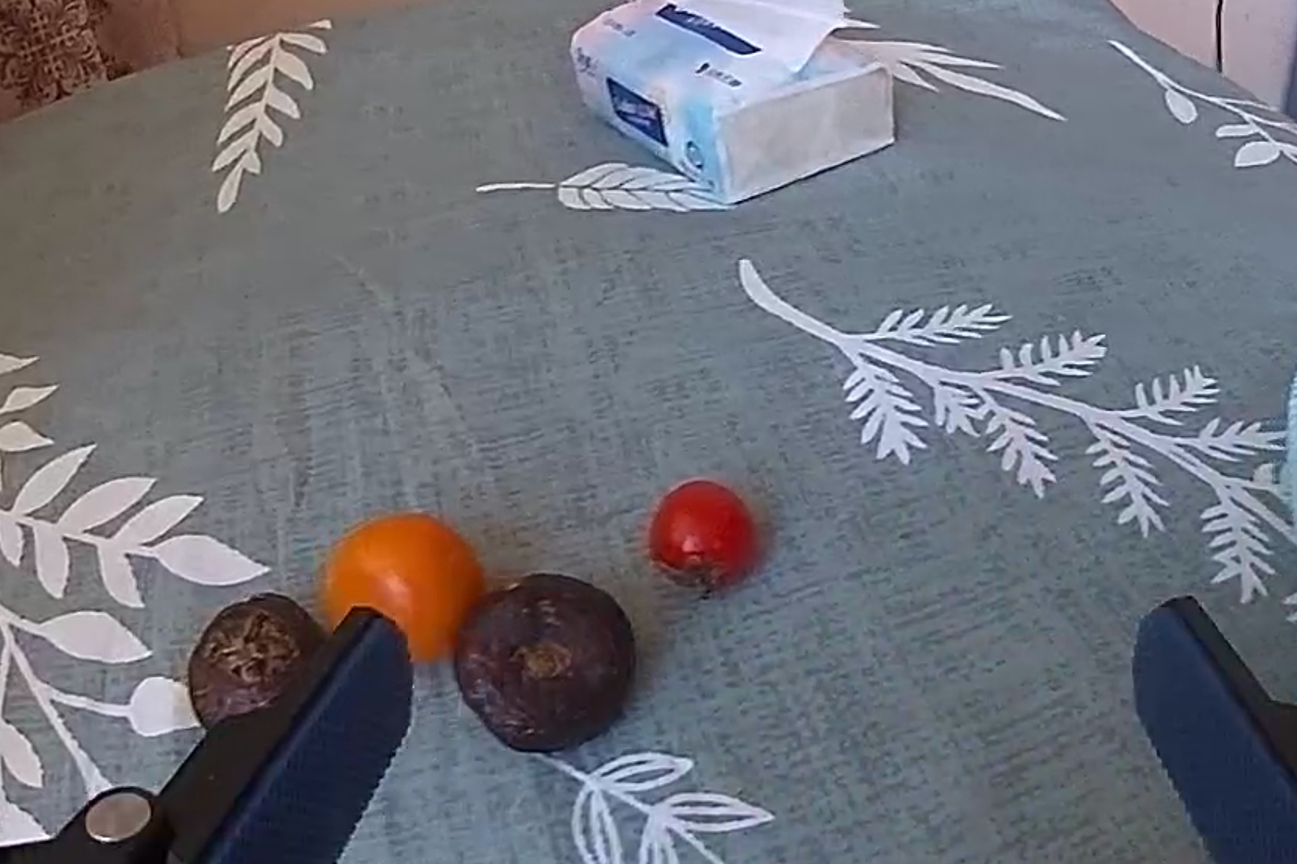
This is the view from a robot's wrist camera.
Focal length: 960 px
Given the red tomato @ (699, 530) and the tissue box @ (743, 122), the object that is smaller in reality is the red tomato.
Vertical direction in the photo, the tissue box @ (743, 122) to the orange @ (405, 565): down.
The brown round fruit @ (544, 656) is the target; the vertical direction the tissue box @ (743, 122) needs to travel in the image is down.
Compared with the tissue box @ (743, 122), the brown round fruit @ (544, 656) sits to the left in the photo.
